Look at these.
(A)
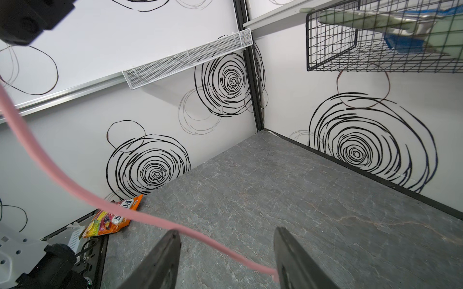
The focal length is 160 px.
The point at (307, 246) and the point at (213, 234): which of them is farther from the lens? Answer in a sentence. When the point at (307, 246) and the point at (213, 234) are compared by camera distance, the farther is the point at (213, 234).
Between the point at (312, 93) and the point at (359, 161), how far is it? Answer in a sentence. The 3D distance between the point at (359, 161) and the point at (312, 93) comes to 24.7 centimeters.
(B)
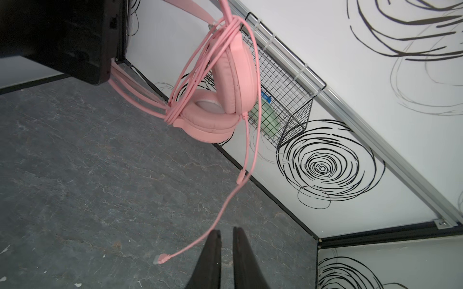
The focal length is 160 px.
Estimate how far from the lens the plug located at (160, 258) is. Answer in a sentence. In camera coordinates, the plug located at (160, 258) has a depth of 41.1 centimeters.
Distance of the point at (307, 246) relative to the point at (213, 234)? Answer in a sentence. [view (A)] The vector from the point at (213, 234) to the point at (307, 246) has a length of 22.2 centimeters.
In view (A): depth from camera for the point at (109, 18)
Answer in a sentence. From the lens, the point at (109, 18) is about 48.1 centimeters away.
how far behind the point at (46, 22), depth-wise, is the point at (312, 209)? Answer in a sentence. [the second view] The point at (312, 209) is more remote from the camera than the point at (46, 22) by 58.6 centimeters.
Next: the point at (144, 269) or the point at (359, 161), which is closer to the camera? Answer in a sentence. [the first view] Of the point at (144, 269) and the point at (359, 161), the one in front from the camera's view is the point at (144, 269).
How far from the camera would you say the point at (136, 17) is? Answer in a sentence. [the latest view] The range from the camera to the point at (136, 17) is 61.5 centimeters.
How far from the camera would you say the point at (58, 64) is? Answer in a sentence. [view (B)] Along the camera's viewing axis, the point at (58, 64) is 11.3 centimeters out.
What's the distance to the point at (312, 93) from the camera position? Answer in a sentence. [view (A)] Measured from the camera, the point at (312, 93) is 55.2 centimeters away.
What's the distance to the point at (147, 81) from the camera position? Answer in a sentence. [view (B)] The estimated depth of the point at (147, 81) from the camera is 71.4 centimeters.
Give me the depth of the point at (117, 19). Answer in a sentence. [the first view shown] The range from the camera to the point at (117, 19) is 49.1 centimeters.
